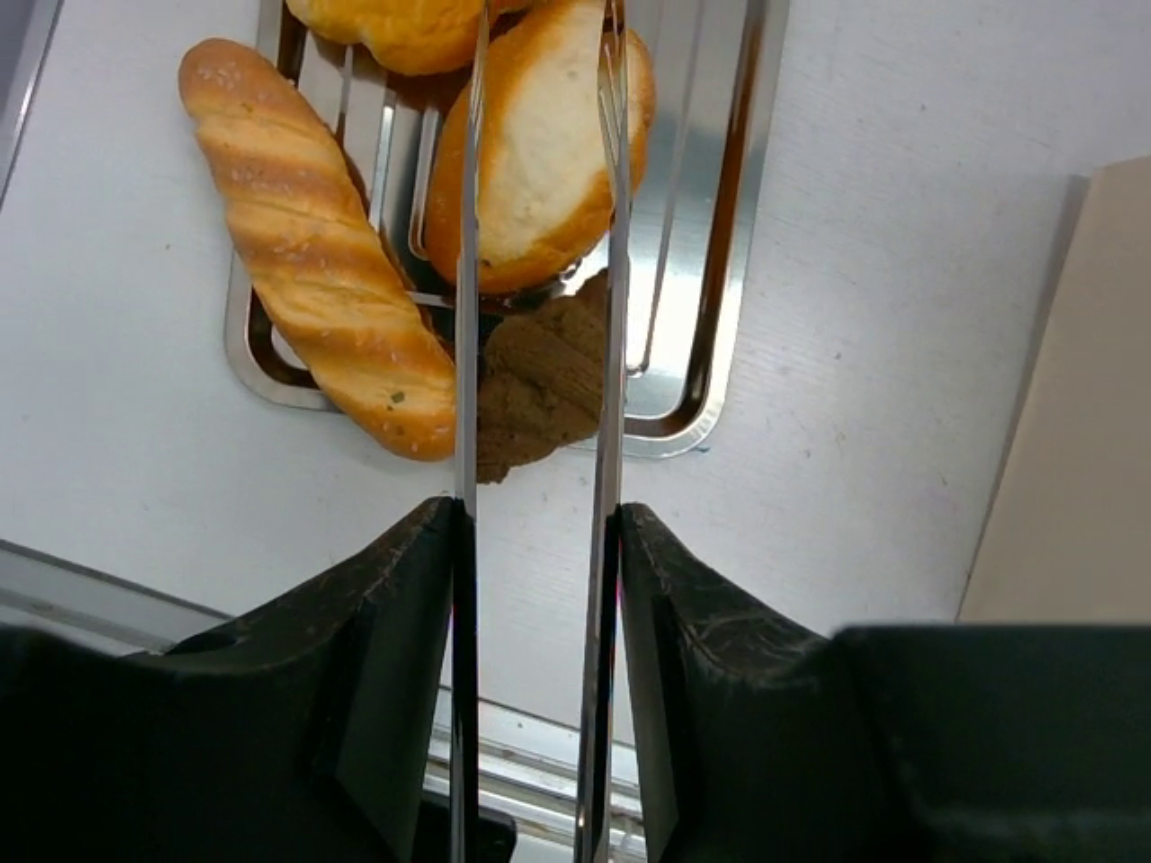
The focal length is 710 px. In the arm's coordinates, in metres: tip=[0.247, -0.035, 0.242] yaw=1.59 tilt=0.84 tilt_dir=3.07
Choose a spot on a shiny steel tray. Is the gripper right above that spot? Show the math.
Shiny steel tray: at (713, 49)
Spot straight below the gripper: (517, 453)
Offset right in the picture ≈ 0.103 m
Offset up in the picture ≈ 0.205 m
Picture right, in the arm's axes = (cos(yaw), sin(yaw)) = (cos(1.59), sin(1.59)) = (-0.019, 1.000)
Picture up, in the arm's axes = (-sin(yaw), cos(yaw)) = (-1.000, -0.019)
Move = offset right × picture right + offset up × picture up = 0.103 × (-0.019, 1.000) + 0.205 × (-1.000, -0.019) = (-0.207, 0.099) m
Goal = tip + move = (0.247, -0.035) + (-0.207, 0.099) = (0.040, 0.064) m
Distance to move = √((-0.207)² + 0.099²) = 0.229 m
Lined up (within 0.02 m)? 0.229 ≥ 0.02, so no
